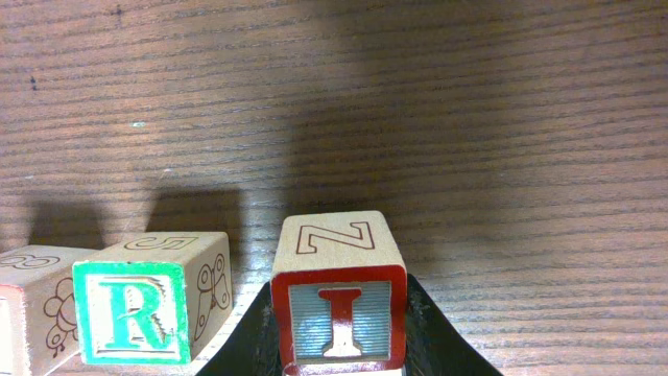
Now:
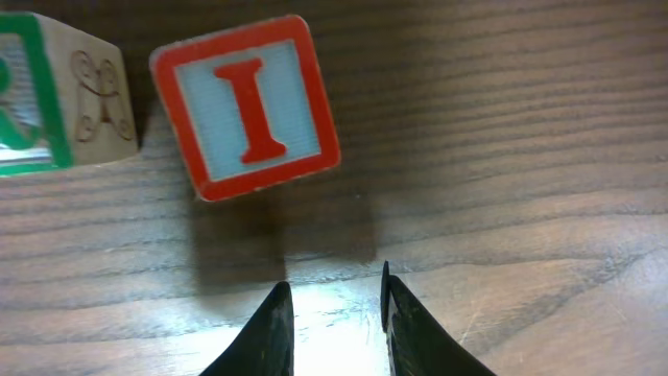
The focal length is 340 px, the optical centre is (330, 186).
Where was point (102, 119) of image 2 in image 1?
[211, 307]
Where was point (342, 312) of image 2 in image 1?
out of view
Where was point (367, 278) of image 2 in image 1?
out of view
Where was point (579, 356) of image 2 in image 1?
out of view
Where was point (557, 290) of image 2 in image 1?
out of view
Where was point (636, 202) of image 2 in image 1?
out of view
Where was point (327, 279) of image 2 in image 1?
out of view
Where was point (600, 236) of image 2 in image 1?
out of view
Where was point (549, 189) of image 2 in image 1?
out of view
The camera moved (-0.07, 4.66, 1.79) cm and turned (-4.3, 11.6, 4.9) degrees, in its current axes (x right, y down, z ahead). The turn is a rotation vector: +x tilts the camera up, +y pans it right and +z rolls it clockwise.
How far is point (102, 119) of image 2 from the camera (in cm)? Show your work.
In image 1: (211, 307)
Lens distortion: small
With the camera's turn undone = (211, 307) rotated by (4.3, -11.6, -4.9) degrees = (142, 302)
Disparity in y = 302 − 119 = 183 px
Pixels from centre = 302 − 186 = 116 px
Depth = (focal length × move down − pixels from centre × move ahead) / disparity = (340 × 4.66 − 116 × 1.79) / 183 = (1584.4 − 207.64) / 183 = 1376.76 / 183 = 7.5 cm
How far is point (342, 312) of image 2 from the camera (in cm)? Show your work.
In image 1: out of view, so can't triangulate
Estimated depth ≈ 11.1 cm
